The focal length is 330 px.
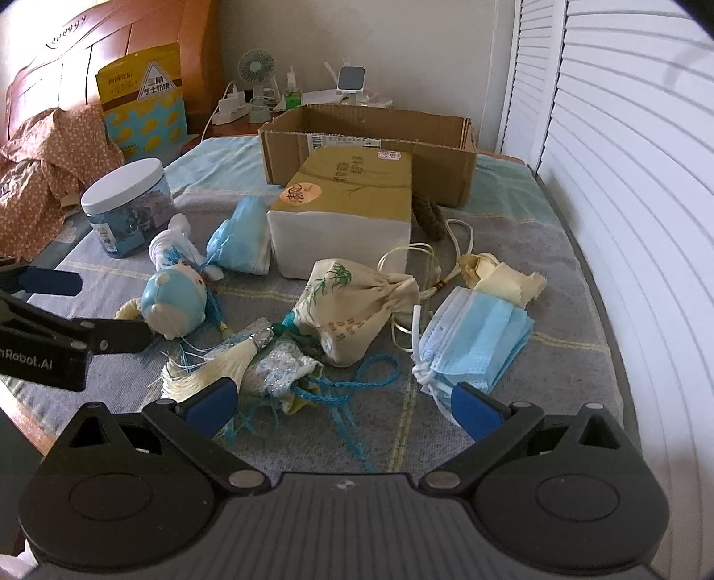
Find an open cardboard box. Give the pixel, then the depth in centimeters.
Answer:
(445, 167), 28.8 centimeters

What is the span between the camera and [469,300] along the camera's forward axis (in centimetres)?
19.4

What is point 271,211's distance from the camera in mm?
211

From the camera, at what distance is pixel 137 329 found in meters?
0.15

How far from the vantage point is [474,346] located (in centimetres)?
16.5

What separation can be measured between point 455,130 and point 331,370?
348 mm

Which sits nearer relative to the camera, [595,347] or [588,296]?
[595,347]

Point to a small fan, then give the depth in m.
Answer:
(256, 74), 0.691 m

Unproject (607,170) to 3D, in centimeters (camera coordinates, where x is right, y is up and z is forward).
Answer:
(26.0, 13.5, 23.2)

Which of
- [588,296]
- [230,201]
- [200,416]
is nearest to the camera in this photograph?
[200,416]

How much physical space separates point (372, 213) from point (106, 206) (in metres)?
0.25

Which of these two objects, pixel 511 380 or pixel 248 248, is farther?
pixel 248 248

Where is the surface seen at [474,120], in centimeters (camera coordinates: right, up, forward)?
(39.3, 56.8, 84.4)

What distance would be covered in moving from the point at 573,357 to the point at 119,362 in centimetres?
32.3

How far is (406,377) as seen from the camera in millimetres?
190

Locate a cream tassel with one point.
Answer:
[201, 374]

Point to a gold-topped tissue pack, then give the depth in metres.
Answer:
(348, 209), 0.207 metres

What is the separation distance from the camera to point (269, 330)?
185mm

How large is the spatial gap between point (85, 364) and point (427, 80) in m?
1.04

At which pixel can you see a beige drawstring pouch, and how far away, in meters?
(352, 307), 0.188 meters

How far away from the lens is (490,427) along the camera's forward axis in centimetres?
9.6

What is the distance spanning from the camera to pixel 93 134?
0.60 metres
